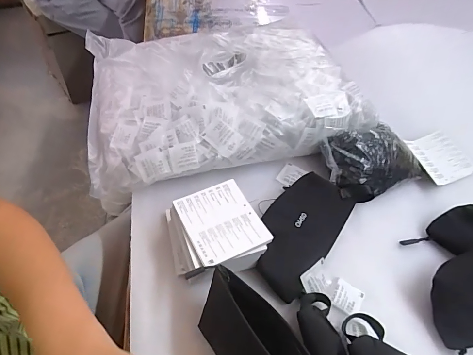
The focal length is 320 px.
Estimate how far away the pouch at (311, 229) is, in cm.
44.4
